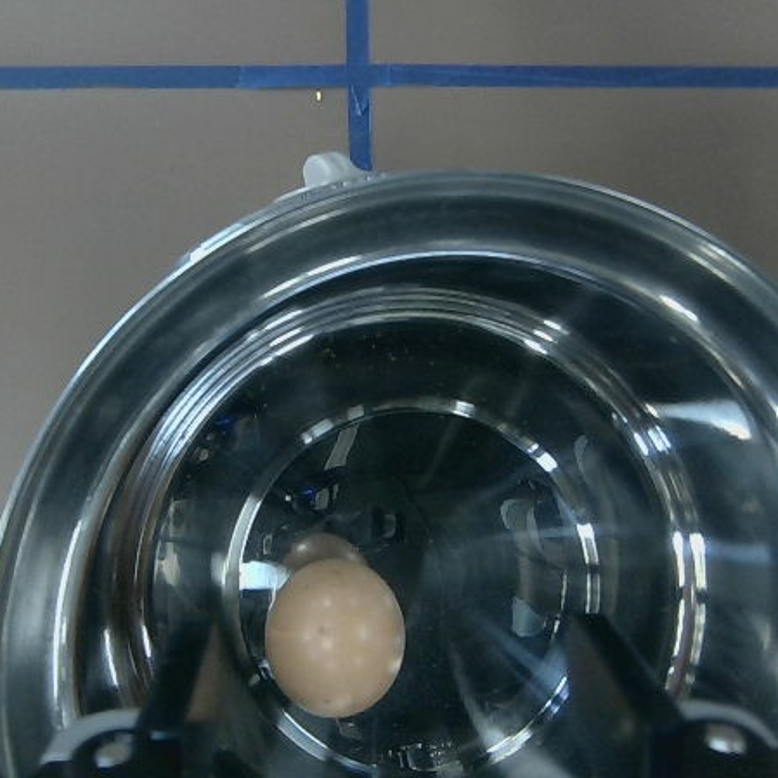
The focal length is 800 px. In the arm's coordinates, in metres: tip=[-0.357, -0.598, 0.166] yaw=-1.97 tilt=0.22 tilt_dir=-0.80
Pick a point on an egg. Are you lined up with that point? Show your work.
Egg: at (335, 638)
Spot straight below the gripper: (345, 584)
Gap right in the picture: about -0.004 m
Gap up in the picture: about -0.015 m
Picture right, in the arm's axes = (cos(yaw), sin(yaw)) = (cos(-1.97), sin(-1.97)) = (-0.389, -0.921)
Picture up, in the arm's axes = (-sin(yaw), cos(yaw)) = (0.921, -0.389)
Move = gap right * picture right + gap up * picture up = -0.004 * (-0.389, -0.921) + (-0.015) * (0.921, -0.389) = (-0.012, 0.010) m
Target = tip + move = (-0.357, -0.598) + (-0.012, 0.010) = (-0.369, -0.588) m
Length of the move = sqrt((-0.012)^2 + 0.010^2) = 0.016 m
Lined up (within 0.02 m)? 0.016 < 0.02, so yes
